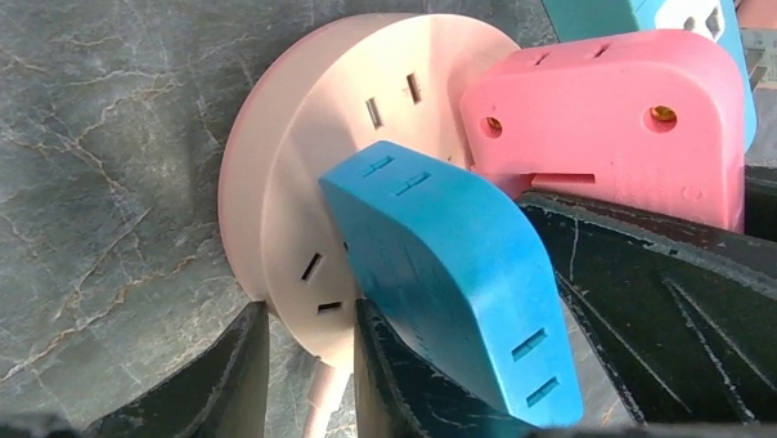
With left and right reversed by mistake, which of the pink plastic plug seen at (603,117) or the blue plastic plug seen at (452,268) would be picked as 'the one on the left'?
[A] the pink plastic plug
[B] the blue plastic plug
A
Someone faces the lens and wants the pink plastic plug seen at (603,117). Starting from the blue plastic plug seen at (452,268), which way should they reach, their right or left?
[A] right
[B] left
B
